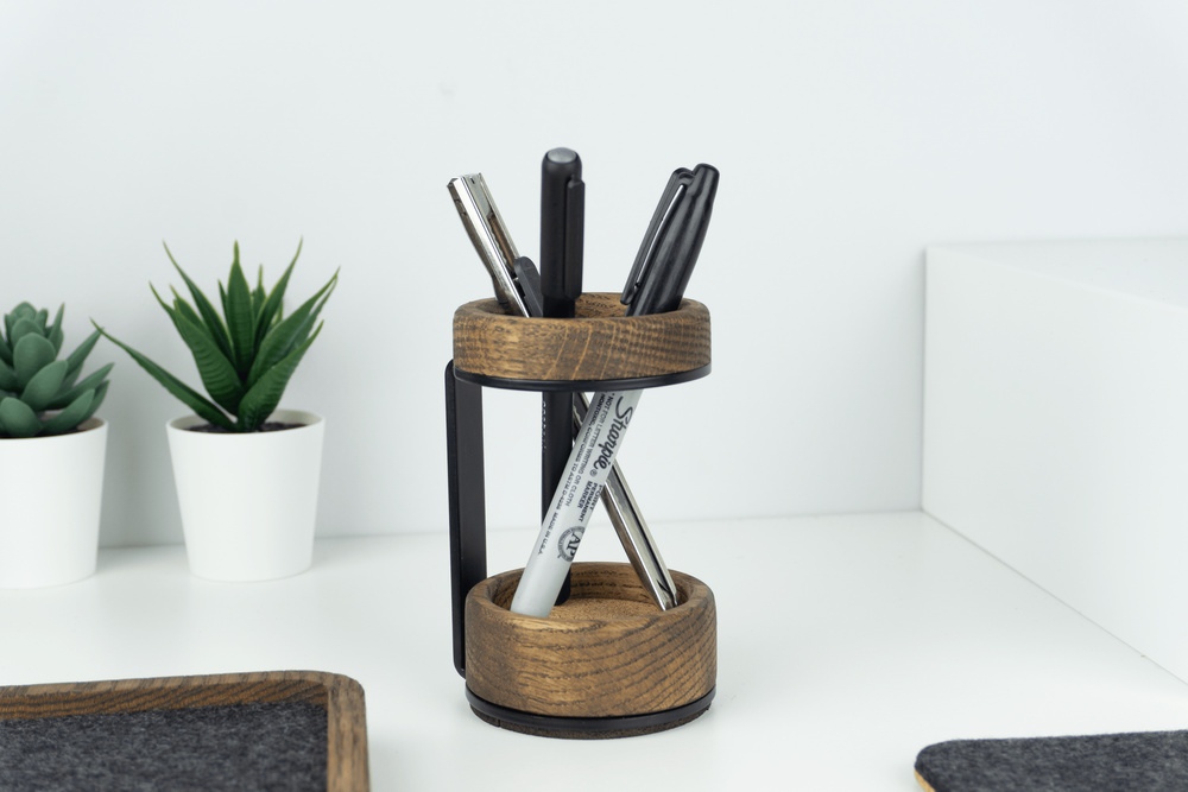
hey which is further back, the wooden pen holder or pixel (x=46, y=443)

Pixel (x=46, y=443).

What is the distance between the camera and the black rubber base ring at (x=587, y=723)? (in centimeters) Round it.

59 cm.

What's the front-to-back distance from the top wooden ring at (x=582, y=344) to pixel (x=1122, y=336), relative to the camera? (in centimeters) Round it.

12 cm.

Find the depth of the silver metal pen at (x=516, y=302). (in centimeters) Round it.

60 cm.

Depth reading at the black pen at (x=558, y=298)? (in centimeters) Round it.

58 cm.

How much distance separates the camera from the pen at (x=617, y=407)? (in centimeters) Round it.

60 cm.

